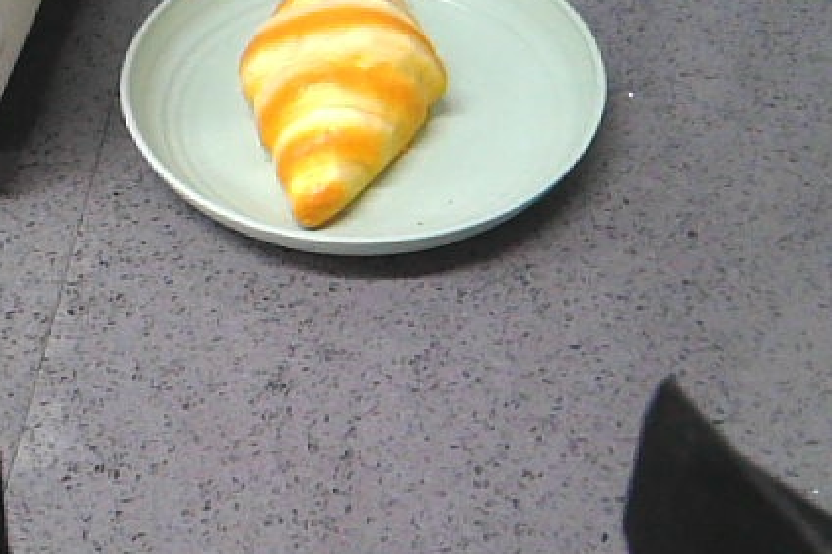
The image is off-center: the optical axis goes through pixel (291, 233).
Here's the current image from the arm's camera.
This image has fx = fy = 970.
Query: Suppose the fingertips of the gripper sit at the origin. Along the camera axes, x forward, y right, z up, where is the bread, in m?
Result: (0.253, 0.015, 0.090)
